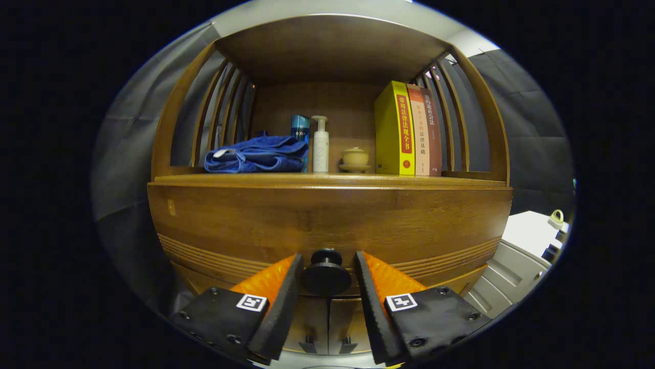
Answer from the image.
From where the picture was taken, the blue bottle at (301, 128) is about 0.424 m away.
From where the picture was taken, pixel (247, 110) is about 0.443 m away.
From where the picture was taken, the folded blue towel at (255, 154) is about 0.239 m away.
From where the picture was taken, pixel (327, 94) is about 0.485 m away.
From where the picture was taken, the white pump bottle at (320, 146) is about 0.453 m away.
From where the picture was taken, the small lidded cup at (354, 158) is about 0.426 m away.
